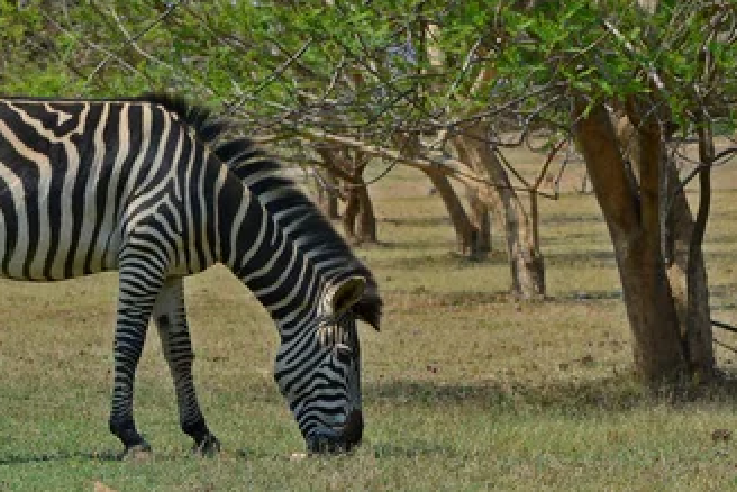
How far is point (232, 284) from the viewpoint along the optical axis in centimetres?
2576

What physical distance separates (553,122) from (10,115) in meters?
3.74

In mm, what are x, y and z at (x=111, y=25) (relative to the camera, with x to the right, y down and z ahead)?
(-2104, -1800, 15524)

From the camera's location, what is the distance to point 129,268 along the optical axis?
426 inches

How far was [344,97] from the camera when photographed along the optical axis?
12.5 m

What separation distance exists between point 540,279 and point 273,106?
35.0 feet

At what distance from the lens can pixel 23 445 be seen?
11.5 meters

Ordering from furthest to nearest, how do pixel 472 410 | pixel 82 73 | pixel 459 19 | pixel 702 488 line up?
1. pixel 82 73
2. pixel 472 410
3. pixel 459 19
4. pixel 702 488

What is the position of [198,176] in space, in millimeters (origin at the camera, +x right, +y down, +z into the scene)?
(-979, -402, 10989)

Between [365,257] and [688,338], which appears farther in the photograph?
[365,257]

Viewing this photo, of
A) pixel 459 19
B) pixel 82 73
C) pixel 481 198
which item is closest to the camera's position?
pixel 459 19

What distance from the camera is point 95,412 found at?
43.1 feet

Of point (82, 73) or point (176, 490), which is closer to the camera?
point (176, 490)

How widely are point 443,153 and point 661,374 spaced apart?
280 inches

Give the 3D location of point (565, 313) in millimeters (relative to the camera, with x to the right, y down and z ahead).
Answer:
(2130, 729, 20688)

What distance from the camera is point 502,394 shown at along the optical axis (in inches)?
551

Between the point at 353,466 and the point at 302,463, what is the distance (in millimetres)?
358

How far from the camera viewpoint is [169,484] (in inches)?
375

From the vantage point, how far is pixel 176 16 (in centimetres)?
1413

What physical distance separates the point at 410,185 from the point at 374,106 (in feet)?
143

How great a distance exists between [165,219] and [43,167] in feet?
2.50

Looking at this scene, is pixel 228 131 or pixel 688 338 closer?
pixel 228 131

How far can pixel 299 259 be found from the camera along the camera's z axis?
11.1 metres
